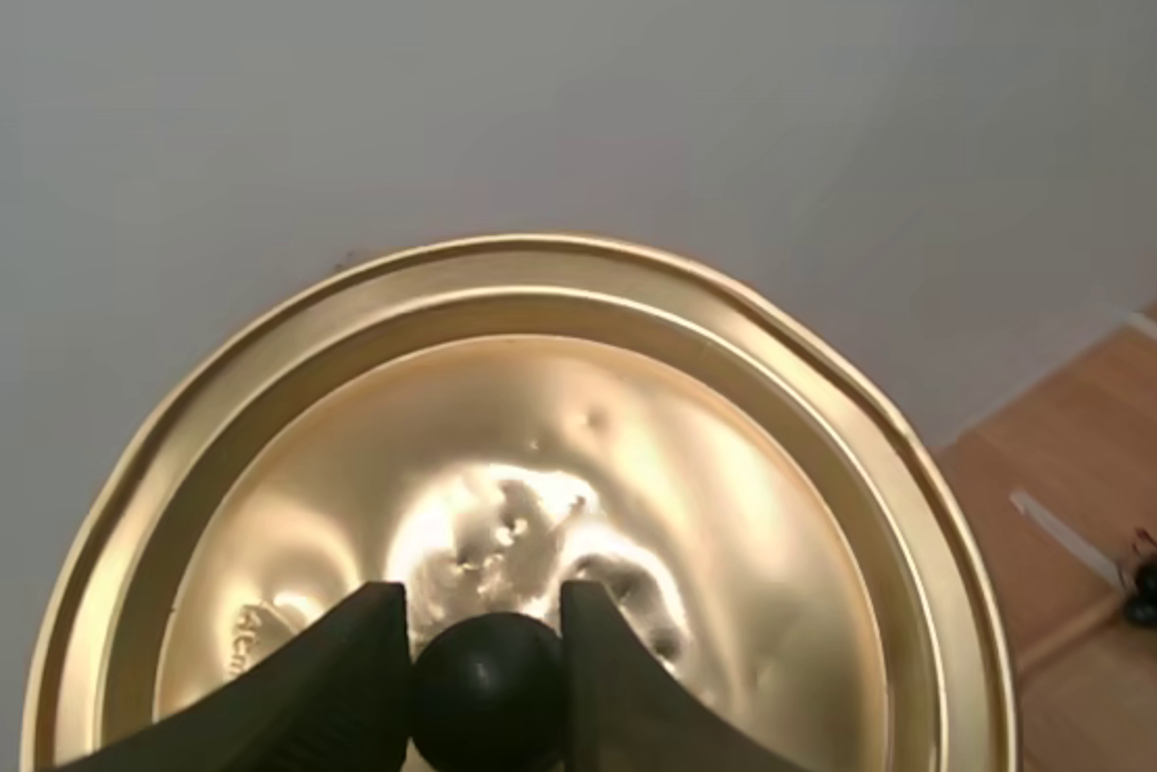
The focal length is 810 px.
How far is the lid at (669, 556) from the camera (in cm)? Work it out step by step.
True size ≈ 15.4 cm
Endpoints: (114, 476), (993, 604)
Size in the image = sqrt((993 - 114)^2 + (604 - 476)^2) = 888 px
Depth = focal length * true size / size in the image = 810 * 15.4 / 888 = 14.0 cm
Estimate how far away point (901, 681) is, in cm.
13.9
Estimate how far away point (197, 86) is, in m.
0.238
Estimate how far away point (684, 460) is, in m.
0.149
